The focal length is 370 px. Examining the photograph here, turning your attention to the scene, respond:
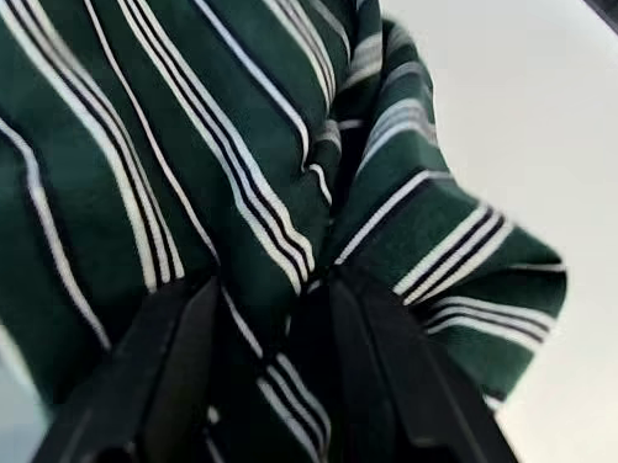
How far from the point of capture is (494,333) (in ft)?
0.315

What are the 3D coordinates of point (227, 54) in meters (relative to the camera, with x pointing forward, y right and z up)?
(0.118, -0.026, 0.057)

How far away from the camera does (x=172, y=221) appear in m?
0.098

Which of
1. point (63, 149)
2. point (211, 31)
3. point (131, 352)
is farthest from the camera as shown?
point (211, 31)

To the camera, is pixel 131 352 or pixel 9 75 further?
pixel 9 75

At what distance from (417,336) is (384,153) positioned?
0.058 meters

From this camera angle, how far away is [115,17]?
110 millimetres

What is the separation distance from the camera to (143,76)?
0.109 meters

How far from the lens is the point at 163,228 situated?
0.096 metres

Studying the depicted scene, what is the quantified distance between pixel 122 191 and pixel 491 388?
0.340 feet

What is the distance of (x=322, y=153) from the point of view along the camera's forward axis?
113 mm

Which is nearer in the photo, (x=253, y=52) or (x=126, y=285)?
(x=126, y=285)

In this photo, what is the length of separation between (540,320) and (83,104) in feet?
0.430

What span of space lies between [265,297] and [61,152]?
61 millimetres

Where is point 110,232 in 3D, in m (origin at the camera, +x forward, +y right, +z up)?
(0.088, -0.048, 0.000)

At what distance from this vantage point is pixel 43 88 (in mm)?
92

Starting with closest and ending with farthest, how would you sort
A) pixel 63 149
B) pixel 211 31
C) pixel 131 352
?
pixel 131 352 → pixel 63 149 → pixel 211 31

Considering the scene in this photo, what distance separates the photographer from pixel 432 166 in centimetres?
10.4

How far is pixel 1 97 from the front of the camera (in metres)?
0.088

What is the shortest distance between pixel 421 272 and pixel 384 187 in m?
0.025

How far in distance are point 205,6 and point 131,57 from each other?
0.098 ft

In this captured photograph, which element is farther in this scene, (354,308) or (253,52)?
(253,52)

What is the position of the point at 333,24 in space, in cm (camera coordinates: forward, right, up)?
(13.4, 0.9, 7.4)
